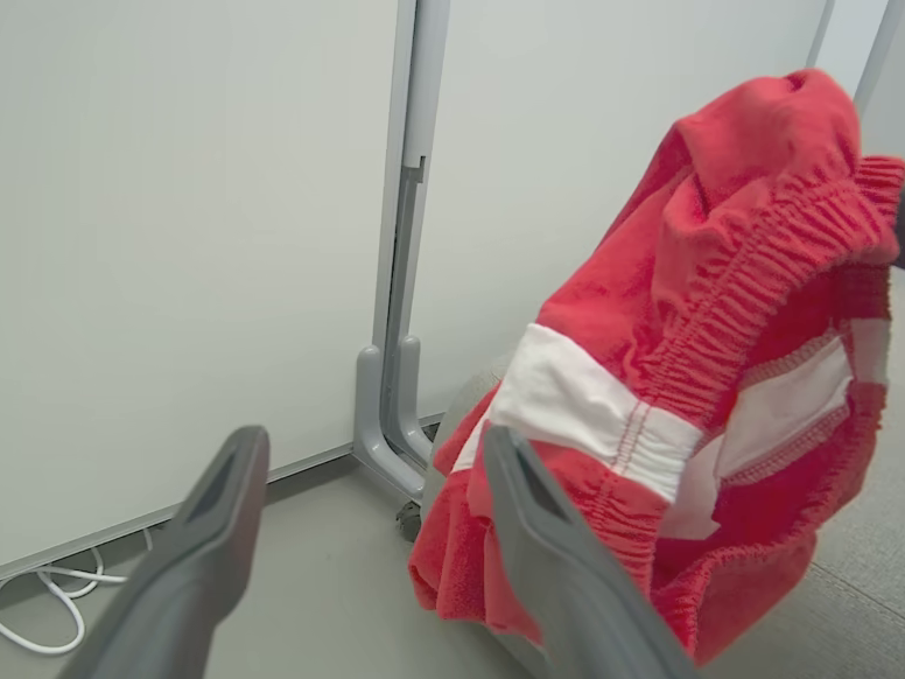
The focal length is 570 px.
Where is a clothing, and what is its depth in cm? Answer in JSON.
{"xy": [693, 389], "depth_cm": 14.2}
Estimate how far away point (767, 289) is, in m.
0.136
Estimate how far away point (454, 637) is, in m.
0.693
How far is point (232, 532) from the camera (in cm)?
8.4
